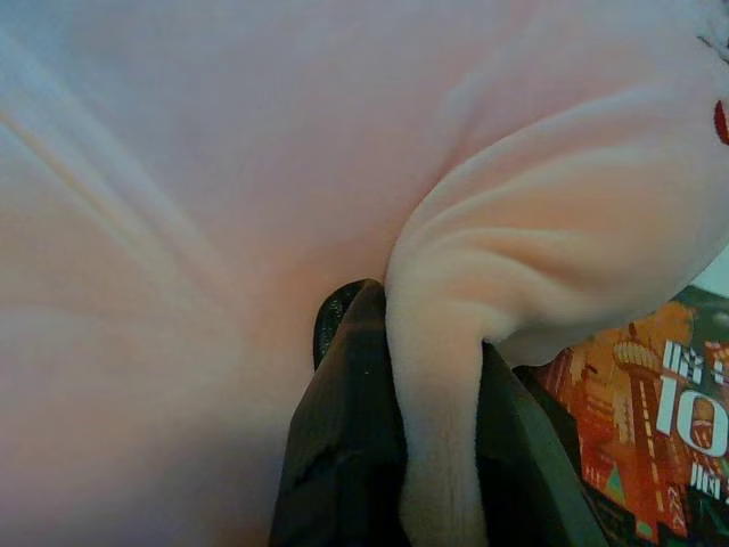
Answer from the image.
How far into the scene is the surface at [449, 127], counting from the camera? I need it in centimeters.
The depth is 9.9 cm.
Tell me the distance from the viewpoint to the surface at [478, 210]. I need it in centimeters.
Around 8.1 cm.
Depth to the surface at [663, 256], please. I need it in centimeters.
About 8.6 cm from the camera.
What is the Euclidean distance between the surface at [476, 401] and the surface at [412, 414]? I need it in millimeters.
About 9 mm apart.
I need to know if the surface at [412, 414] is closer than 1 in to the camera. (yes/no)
No.
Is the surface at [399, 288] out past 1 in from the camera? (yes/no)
Yes.
